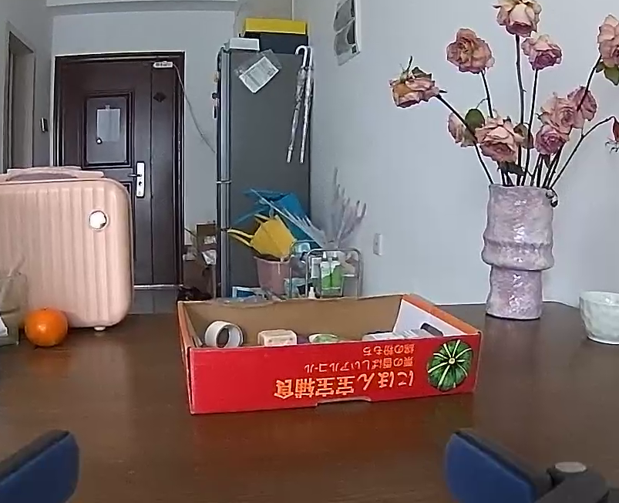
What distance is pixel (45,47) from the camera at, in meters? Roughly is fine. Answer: 4.38
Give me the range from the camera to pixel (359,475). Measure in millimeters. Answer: 439
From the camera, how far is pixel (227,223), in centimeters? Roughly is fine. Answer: 344
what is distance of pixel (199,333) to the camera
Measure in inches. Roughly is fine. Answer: 30
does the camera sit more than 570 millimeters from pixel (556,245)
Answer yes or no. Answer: yes
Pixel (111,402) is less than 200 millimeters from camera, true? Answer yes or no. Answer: no
